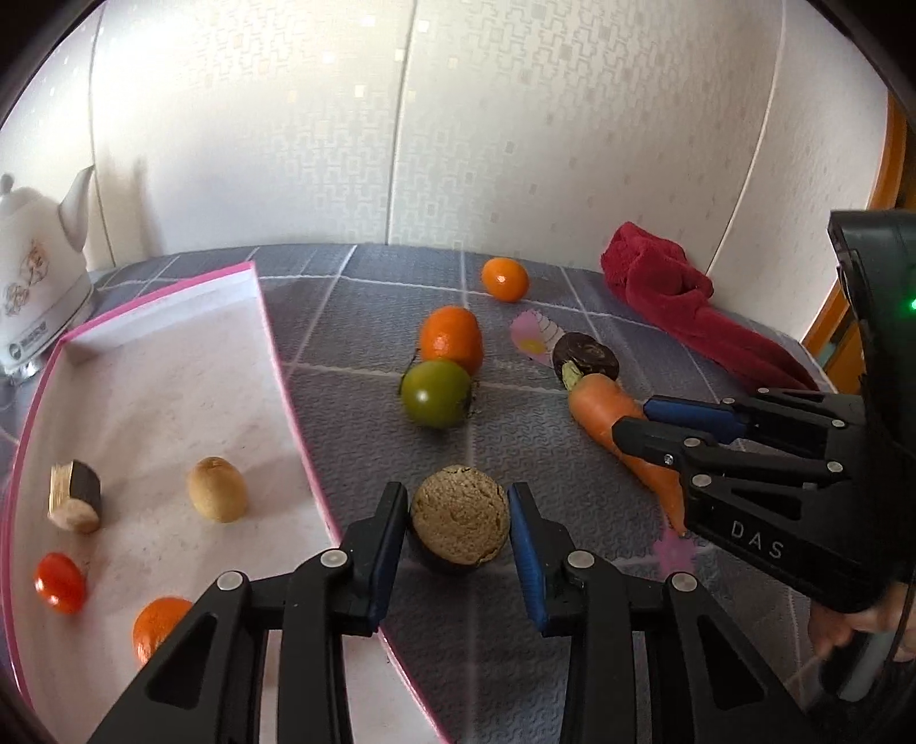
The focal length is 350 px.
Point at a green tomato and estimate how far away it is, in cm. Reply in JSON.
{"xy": [437, 386], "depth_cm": 15.9}
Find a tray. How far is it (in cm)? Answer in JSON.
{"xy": [173, 378], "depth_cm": 16.7}
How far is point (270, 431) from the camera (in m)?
0.158
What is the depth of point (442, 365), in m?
0.165
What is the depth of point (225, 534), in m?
0.118
